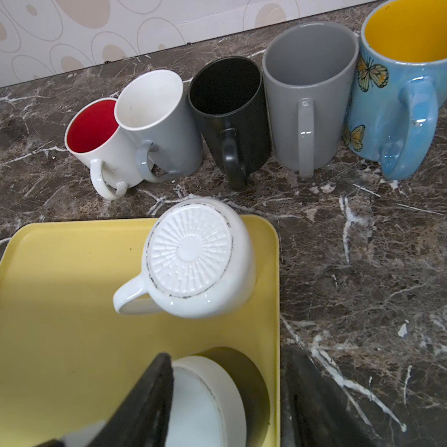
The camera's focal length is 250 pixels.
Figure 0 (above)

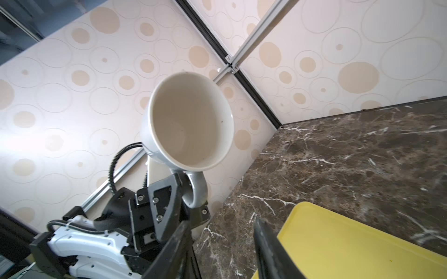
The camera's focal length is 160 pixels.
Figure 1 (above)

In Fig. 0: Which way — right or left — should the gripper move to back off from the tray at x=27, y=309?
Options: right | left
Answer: right
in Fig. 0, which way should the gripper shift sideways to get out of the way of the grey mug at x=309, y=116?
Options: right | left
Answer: left
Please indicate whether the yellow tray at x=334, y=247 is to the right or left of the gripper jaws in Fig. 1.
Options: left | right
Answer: right
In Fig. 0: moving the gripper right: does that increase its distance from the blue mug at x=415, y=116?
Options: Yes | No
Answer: No
